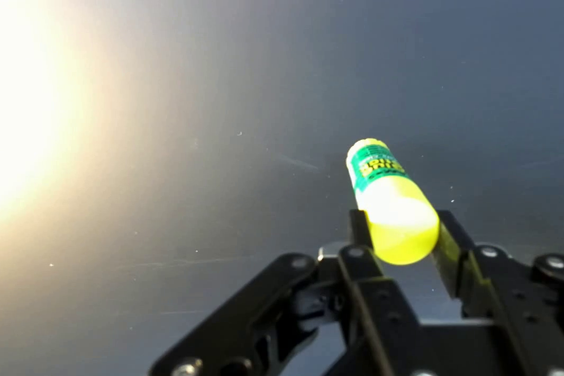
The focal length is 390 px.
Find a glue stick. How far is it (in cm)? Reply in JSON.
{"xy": [394, 204], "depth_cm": 15.9}
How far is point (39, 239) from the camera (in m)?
0.356
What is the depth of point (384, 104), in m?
0.312
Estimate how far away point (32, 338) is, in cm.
40.2
